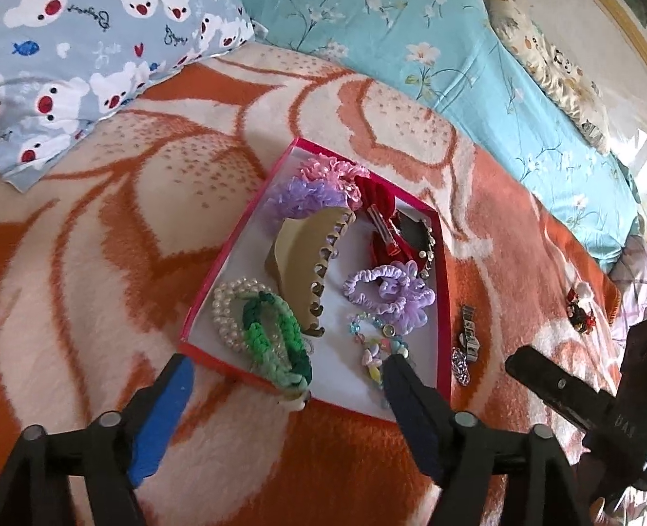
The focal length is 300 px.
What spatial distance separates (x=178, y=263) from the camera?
212 mm

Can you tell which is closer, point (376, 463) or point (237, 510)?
point (237, 510)

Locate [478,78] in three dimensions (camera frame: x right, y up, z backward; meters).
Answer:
(0.332, 0.379, -0.475)

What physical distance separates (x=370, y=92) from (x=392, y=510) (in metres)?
0.612

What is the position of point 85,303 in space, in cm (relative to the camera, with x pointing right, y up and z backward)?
(-16.5, -2.7, -16.1)

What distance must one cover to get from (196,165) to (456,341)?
13.82 inches

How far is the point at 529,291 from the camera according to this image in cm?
42.7

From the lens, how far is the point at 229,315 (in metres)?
0.196

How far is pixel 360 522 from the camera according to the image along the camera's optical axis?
145 mm

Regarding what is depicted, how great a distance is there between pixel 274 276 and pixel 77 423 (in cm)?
18.2

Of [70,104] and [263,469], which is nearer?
[263,469]

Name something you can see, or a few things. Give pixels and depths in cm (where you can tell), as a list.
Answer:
- green braided bracelet (275, 334)
- pearl bracelet (223, 304)
- bear-print pillow (73, 41)
- red box (223, 270): 21.4 cm
- teal floral pillow (424, 56): 47.4 cm
- small red trinket (580, 304)

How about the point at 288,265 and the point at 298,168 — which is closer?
the point at 288,265

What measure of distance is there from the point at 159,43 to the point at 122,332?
0.364 metres

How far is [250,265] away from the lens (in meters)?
0.228

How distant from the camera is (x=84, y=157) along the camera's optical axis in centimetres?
23.4

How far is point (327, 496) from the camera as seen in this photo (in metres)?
0.151

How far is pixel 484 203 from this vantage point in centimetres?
52.8
